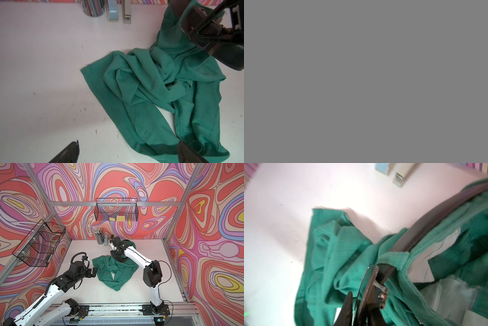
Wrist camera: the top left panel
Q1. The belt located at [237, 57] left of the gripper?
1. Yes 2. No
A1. 2.

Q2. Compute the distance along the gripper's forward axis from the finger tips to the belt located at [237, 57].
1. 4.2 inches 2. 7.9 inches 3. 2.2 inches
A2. 1.

